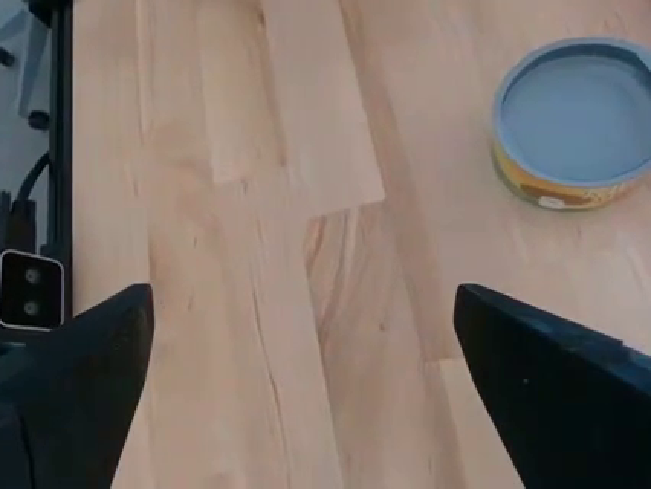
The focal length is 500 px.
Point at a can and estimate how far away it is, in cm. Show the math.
Position in the image: (590, 104)
Endpoints: (589, 38), (589, 208)
Size in the image = 208 - 38 = 170 px
Real size ≈ 6.8 cm
Distance = focal length · real size / size in the image = 500 · 6.8 / 170 = 20.0 cm
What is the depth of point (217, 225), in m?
0.28
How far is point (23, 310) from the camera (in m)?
0.26
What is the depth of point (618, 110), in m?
0.19
